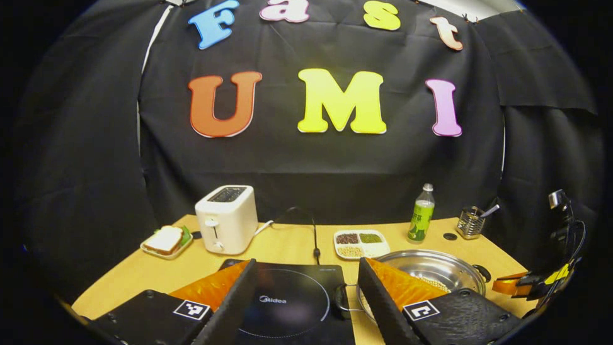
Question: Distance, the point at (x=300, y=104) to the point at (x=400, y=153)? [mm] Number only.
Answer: 434

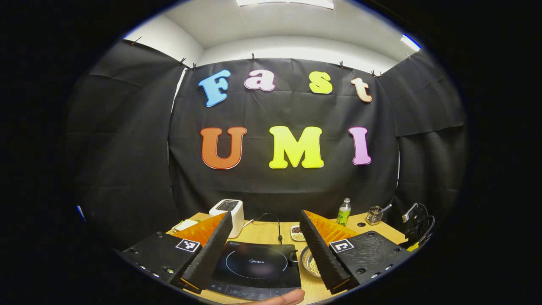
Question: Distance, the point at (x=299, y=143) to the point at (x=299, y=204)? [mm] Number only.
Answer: 424

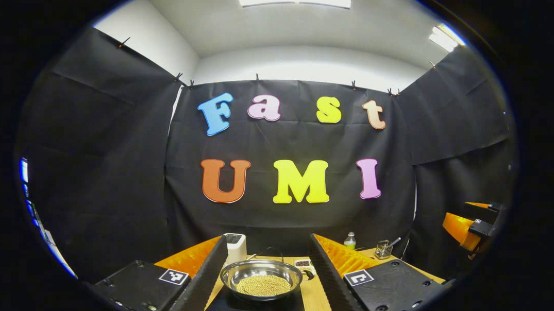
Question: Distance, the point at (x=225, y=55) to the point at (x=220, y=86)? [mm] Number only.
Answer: 1250

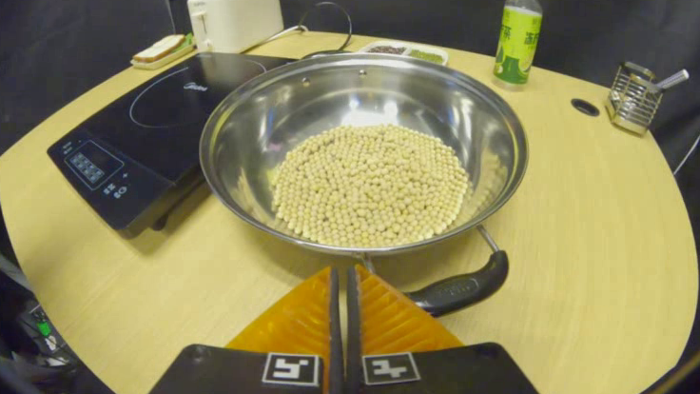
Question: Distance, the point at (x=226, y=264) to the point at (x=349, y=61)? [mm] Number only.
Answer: 266

